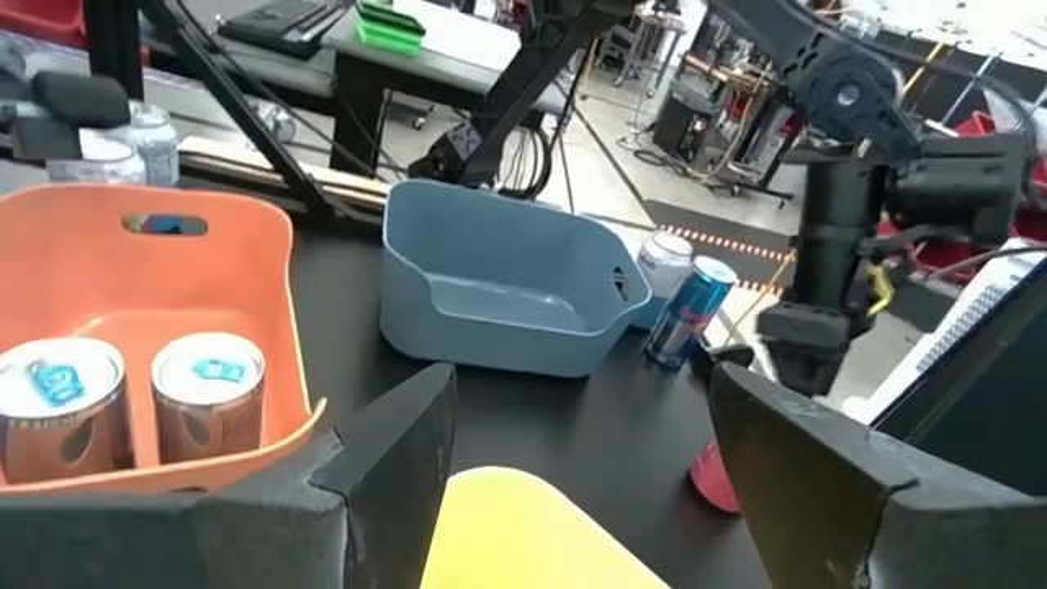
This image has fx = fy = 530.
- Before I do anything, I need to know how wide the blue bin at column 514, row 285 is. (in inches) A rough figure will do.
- It measures about 11 inches.
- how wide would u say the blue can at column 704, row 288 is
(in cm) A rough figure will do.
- About 5 centimeters.
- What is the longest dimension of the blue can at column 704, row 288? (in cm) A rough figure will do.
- Maybe 14 centimeters.
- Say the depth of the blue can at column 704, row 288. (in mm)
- About 616 millimeters.
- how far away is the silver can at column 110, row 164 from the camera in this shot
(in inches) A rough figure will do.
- Maybe 17 inches.
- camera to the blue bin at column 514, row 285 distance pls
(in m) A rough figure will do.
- Its depth is about 0.70 meters.
